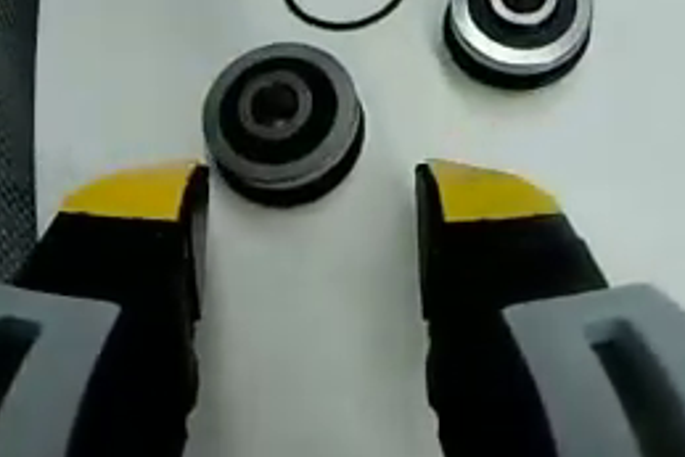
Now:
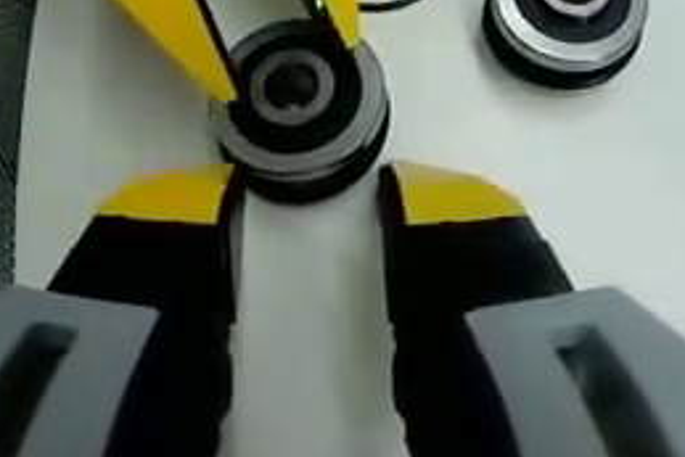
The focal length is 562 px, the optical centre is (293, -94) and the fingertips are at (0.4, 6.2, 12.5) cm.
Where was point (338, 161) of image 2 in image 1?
[320, 169]
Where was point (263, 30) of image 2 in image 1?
[247, 55]
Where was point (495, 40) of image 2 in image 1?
[455, 51]
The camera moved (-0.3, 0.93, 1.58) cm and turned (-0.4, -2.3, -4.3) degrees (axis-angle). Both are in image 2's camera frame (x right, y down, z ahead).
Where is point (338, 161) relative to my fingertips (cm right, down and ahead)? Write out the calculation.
In image 1: (320, 169)
Lens distortion: too large to triangulate
Estimated depth ≈ 11.2 cm
Right of the camera ≈ 1.0 cm
Down from the camera ≈ 5.5 cm
From the fingertips = (right, down, depth) − fingertips = (1.0, 5.5, 11.2) − (0.4, 6.2, 12.5) = (0.6, -0.7, -1.3) cm
Between the fingers? yes
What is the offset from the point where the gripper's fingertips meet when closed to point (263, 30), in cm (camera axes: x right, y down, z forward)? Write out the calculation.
In image 1: (247, 55)
Lens distortion: too large to triangulate
Estimated depth ≈ 13.5 cm
Right of the camera = (x − centre x) × depth / focal length = (263 − 293) × 13.5 / 562 = -0.7 cm
Down from the camera = (y − centre y) × depth / focal length = (30 − (-94)) × 13.5 / 562 = 3.0 cm
From the fingertips = (right, down, depth) − fingertips = (-0.7, 3.0, 13.5) − (0.4, 6.2, 12.5) = (-1.1, -3.2, 1.0) cm
Between the fingers? no
